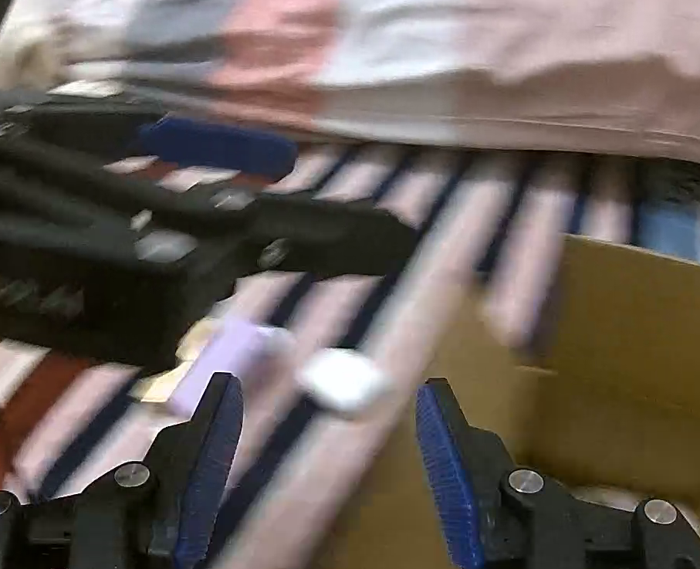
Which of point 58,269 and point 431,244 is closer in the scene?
point 58,269

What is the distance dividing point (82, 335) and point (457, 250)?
385 millimetres

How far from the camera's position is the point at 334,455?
1.000ft

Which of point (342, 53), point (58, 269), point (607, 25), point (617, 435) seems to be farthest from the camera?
point (342, 53)

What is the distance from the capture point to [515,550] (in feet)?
0.210

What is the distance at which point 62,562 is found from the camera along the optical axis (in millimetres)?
61

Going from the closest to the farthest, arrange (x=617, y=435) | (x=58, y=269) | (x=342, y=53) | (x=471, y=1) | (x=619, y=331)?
1. (x=58, y=269)
2. (x=619, y=331)
3. (x=617, y=435)
4. (x=471, y=1)
5. (x=342, y=53)

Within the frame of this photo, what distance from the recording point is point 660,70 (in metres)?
0.343

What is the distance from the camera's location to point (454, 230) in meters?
0.447

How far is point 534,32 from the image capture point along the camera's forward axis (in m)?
0.412

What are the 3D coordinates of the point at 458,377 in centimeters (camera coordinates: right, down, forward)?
(4.0, 3.4, 17.0)

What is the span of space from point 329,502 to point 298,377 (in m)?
0.104

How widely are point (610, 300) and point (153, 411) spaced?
0.322 m

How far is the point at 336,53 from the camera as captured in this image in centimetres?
52.0

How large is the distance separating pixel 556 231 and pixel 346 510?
31.6 centimetres

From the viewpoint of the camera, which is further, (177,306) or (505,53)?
(505,53)

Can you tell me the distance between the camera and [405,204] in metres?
0.482

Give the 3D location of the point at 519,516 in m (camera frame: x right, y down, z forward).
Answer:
(0.029, 0.039, 0.070)

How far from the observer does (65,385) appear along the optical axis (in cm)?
36.1

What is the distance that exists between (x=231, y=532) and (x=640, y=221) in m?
0.460

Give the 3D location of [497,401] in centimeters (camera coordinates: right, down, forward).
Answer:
(6.4, 5.0, 19.4)

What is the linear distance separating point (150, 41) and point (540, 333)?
2.093ft

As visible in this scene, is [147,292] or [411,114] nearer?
[147,292]
